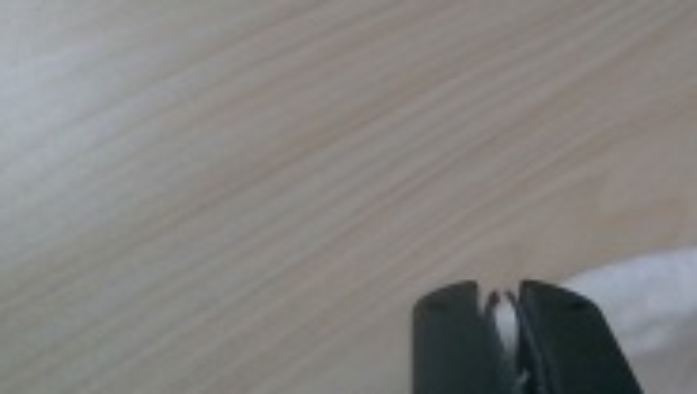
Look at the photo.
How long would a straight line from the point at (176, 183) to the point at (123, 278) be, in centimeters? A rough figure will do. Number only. 3
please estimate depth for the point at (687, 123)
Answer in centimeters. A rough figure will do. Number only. 26
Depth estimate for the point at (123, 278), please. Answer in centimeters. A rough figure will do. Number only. 20
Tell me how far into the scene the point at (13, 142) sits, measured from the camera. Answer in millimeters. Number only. 230
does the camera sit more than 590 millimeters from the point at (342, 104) No
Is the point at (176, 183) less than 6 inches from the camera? No
